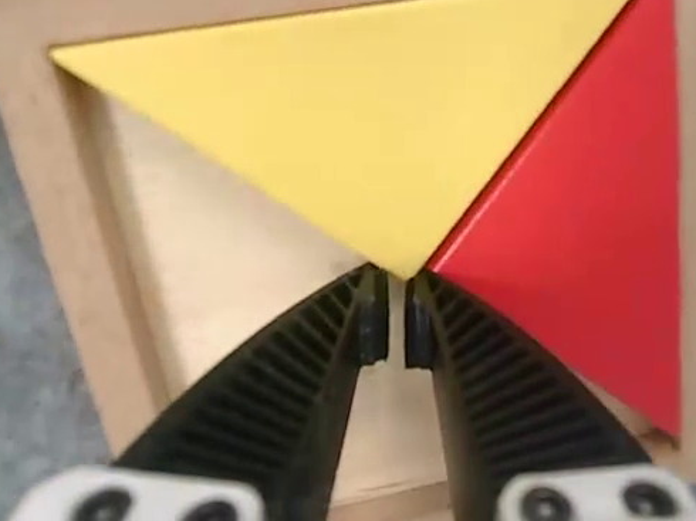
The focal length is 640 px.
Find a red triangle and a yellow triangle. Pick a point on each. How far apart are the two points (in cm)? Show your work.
Red triangle: pixel (564, 243), depth ≈ 12.5 cm
Yellow triangle: pixel (372, 117), depth ≈ 10.9 cm
Offset in the image plane ≈ 4.3 cm
Depth offset = 12.5 - 10.9 = 1.6 cm
Straight-line distance = √(offset in the image plane² + depth offset²) = √(4.3² + 1.6²) = 4.6 cm
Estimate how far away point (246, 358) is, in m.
0.10
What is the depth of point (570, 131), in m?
0.12
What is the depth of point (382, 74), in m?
0.11
